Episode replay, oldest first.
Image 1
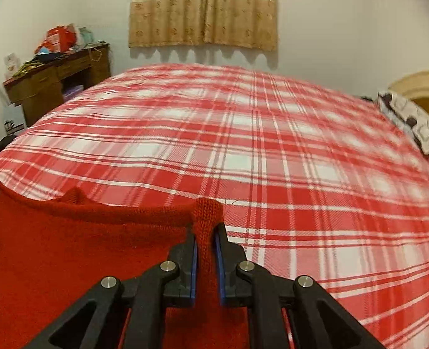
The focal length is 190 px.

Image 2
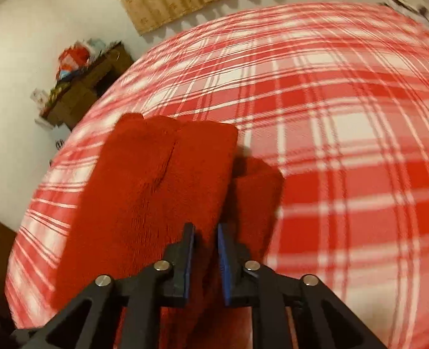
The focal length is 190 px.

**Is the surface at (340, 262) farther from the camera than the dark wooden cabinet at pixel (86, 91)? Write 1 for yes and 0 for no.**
0

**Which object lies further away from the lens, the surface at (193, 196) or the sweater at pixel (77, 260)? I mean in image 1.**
The surface at (193, 196)

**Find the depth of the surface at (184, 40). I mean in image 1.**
1549 millimetres

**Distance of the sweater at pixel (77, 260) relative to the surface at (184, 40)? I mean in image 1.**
1984 millimetres

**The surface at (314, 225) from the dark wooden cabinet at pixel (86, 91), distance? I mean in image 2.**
2079 millimetres

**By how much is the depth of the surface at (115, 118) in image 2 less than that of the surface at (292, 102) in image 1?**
174 millimetres

